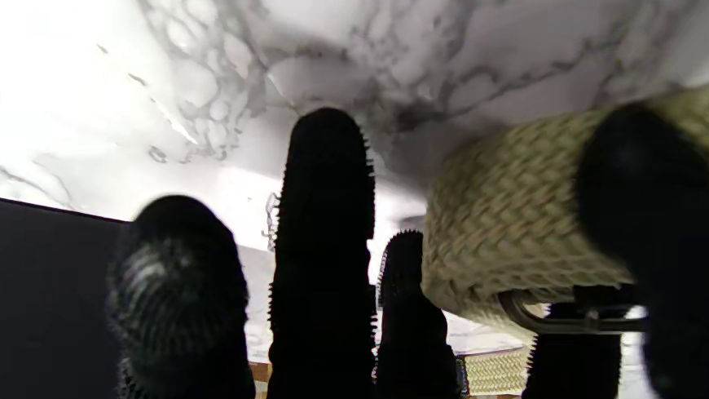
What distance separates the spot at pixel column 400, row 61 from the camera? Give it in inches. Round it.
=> 4 in
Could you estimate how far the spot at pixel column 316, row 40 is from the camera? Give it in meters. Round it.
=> 0.09 m
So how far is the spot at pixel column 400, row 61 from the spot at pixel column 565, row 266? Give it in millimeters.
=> 53 mm
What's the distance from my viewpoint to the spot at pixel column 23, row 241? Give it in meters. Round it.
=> 0.16 m
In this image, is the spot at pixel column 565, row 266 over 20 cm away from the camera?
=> nope
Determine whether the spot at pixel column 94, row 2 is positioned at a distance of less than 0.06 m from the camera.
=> nope
